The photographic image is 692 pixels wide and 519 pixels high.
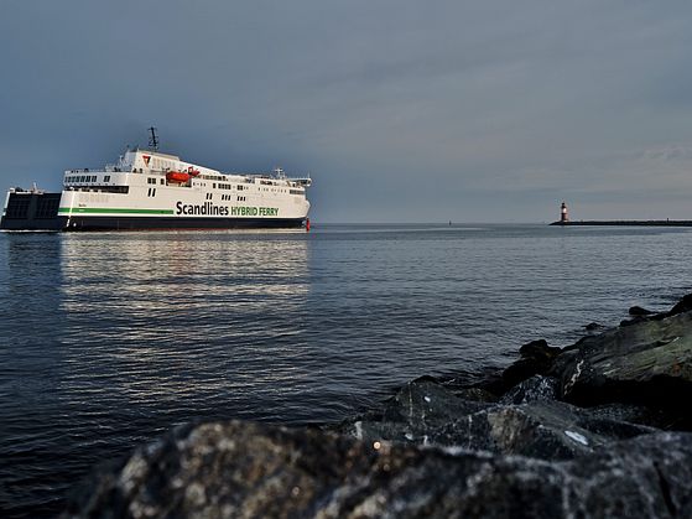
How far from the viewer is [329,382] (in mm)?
11572

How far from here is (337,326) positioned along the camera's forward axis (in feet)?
58.2

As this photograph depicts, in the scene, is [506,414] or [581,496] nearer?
[581,496]

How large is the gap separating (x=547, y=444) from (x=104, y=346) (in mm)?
13046

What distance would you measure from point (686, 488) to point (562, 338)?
14.2 meters

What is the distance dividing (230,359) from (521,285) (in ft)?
62.1

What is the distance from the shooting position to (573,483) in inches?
99.1

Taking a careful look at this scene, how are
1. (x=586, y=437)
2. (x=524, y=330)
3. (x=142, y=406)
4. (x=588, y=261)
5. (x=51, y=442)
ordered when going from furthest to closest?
(x=588, y=261)
(x=524, y=330)
(x=142, y=406)
(x=51, y=442)
(x=586, y=437)

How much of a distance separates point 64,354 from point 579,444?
12.7 metres

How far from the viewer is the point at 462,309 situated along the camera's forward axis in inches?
834

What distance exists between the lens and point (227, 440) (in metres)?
2.48

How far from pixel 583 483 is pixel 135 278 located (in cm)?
3183

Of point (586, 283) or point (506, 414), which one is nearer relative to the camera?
point (506, 414)

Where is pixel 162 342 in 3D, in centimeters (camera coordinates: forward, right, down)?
(1543, -472, 214)

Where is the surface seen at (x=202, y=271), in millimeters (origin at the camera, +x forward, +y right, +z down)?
(36215, -8700, 761)

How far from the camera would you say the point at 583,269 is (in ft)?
123

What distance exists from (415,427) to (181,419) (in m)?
4.46

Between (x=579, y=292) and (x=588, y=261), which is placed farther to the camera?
(x=588, y=261)

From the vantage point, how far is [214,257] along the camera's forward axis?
161ft

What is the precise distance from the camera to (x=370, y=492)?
2.42 meters

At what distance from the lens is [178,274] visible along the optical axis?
34.5m

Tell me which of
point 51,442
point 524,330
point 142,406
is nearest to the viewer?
point 51,442

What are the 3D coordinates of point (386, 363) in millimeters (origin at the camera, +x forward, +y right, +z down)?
(13128, 917, 2326)
